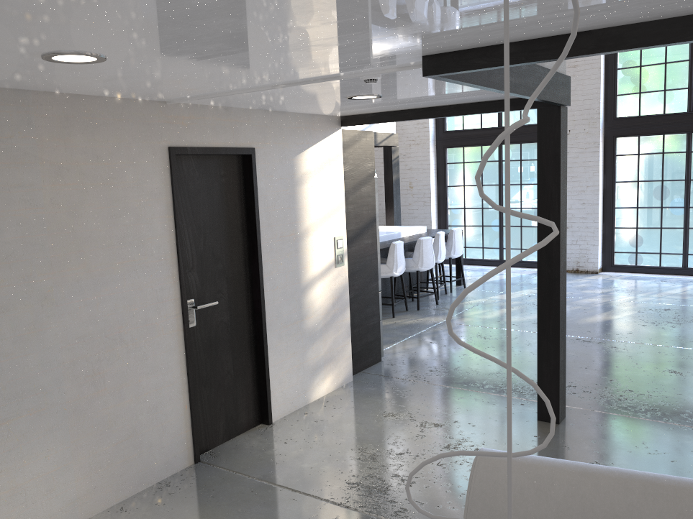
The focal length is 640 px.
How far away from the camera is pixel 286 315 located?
190 inches

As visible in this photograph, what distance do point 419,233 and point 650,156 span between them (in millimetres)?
3955

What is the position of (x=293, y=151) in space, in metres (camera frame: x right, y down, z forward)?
(-0.40, -0.82, 4.82)

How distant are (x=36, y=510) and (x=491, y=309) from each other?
19.8 ft

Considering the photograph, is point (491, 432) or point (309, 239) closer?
point (491, 432)

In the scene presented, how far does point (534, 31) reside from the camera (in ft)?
7.39

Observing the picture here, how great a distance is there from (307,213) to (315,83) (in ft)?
6.13

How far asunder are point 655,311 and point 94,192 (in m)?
6.68

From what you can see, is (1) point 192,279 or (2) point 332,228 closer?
(1) point 192,279

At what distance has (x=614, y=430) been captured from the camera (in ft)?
14.2

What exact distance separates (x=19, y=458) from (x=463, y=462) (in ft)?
8.16

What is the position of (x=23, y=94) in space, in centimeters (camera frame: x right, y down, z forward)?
(-157, -80, 312)

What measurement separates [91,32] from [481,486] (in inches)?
78.1

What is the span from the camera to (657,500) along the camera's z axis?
2.02m

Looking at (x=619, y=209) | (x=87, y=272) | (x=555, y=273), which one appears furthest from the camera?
(x=619, y=209)

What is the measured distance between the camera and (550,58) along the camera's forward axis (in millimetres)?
2360

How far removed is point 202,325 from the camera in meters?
4.22

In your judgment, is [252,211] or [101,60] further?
[252,211]

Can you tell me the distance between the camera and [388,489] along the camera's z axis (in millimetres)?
3659

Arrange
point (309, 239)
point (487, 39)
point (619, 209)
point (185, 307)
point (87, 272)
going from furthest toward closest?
point (619, 209) > point (309, 239) > point (185, 307) > point (87, 272) > point (487, 39)

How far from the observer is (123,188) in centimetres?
361

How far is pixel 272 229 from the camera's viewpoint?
4659mm

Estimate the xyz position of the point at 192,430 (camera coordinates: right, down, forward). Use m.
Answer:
(-0.99, 1.10, 4.09)
